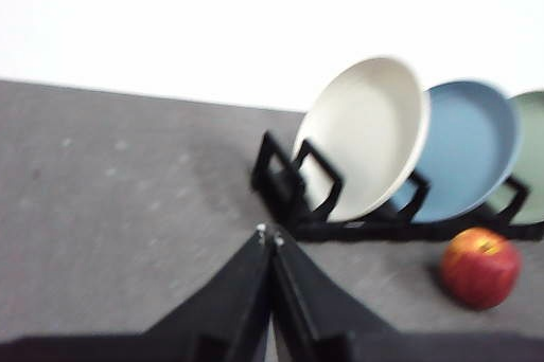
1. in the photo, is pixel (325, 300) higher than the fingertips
No.
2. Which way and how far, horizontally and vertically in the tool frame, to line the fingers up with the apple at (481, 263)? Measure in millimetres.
Shift 206 millimetres to the right and 201 millimetres down.
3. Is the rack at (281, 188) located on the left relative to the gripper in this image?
no
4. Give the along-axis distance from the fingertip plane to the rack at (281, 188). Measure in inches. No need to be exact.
The rack at (281, 188) is 15 inches ahead.
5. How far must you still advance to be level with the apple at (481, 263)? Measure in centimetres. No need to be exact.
About 29 centimetres.
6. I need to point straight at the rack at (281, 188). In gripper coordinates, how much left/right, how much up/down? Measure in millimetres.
The in-plane displacement from the gripper axis to the rack at (281, 188) amounts to 13 millimetres to the right and 163 millimetres down.
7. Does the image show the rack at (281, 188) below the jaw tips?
No.
